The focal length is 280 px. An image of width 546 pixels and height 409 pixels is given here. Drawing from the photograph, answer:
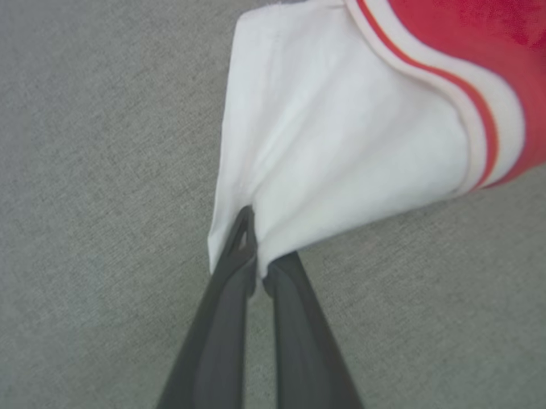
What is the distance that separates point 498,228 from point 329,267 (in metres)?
0.081

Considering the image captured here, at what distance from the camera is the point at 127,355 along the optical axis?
135 mm

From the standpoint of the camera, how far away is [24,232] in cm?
14.0

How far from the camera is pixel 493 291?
13.7 cm

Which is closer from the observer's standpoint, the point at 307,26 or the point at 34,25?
the point at 307,26

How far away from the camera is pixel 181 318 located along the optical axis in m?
0.134

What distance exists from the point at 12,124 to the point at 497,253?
268 millimetres

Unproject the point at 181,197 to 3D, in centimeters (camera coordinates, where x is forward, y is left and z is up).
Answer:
(13.7, 4.6, 0.3)

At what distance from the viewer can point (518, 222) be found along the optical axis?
137 millimetres

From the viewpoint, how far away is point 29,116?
144 mm

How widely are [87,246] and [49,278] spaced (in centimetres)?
2.9

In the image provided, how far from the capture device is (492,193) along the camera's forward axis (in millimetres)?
136

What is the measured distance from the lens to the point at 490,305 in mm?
138

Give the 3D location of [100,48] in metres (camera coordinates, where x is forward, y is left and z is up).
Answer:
(0.145, 0.098, 0.090)

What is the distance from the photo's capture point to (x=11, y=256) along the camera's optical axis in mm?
140

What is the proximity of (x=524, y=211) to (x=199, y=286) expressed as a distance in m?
0.159

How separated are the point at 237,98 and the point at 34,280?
5.73 inches

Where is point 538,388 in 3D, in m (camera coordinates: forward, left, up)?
(0.141, -0.131, -0.091)

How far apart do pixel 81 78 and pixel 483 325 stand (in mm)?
245
